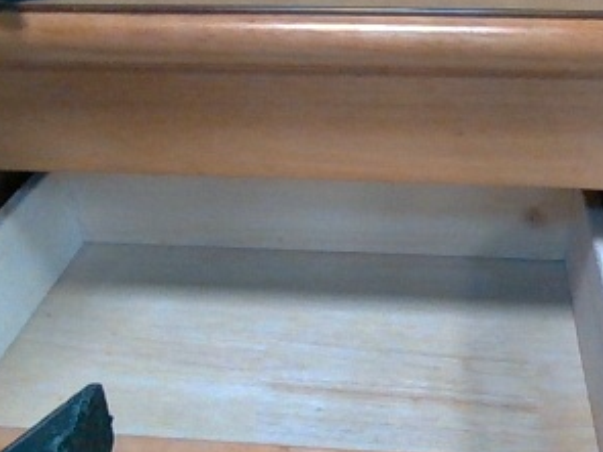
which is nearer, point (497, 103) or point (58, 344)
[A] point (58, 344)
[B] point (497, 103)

[B] point (497, 103)

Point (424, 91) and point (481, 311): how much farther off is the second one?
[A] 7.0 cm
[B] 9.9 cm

[B] 9.9 cm

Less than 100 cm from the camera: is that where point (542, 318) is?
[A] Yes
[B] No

[A] Yes

